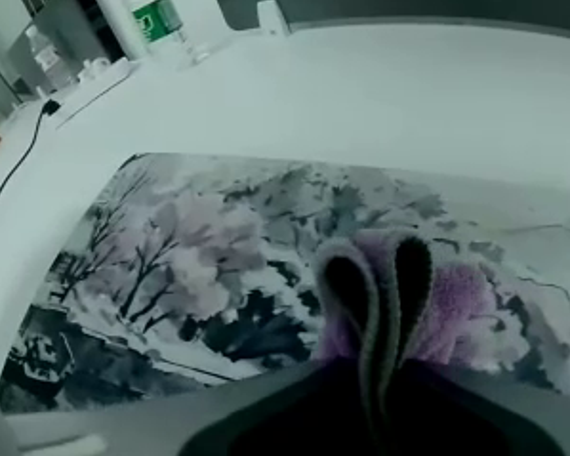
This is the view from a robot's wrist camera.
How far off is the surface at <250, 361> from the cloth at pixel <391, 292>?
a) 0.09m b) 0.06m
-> a
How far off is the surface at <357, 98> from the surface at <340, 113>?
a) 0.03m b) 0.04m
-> a
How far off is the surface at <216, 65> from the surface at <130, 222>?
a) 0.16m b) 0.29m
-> b
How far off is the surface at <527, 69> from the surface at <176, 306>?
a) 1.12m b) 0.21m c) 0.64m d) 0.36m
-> d
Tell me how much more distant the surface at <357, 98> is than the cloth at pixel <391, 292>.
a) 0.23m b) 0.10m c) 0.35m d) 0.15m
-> d
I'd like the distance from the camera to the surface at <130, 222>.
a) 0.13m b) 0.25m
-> b
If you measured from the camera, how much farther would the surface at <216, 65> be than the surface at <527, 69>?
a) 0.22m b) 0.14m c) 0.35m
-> a
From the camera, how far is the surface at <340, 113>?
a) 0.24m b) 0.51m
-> a
